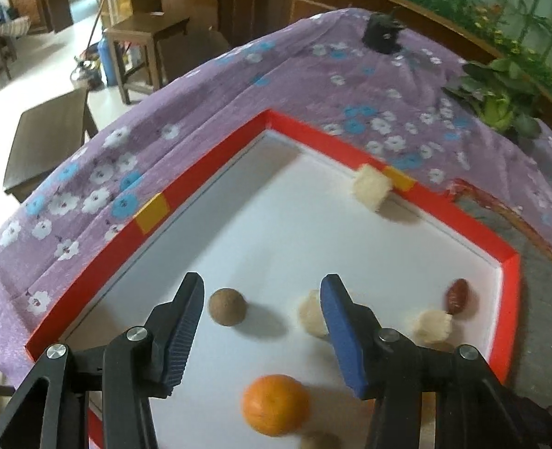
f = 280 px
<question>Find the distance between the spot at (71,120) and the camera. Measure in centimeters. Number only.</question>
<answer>60.5</answer>
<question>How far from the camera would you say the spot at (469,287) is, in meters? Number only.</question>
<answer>0.188</answer>
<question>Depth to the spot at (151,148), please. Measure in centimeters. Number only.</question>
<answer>22.9</answer>
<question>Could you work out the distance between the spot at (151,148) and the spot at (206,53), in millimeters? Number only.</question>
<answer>1191</answer>
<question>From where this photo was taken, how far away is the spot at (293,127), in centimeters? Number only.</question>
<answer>23.4</answer>
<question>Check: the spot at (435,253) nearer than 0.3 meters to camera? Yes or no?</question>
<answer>yes</answer>
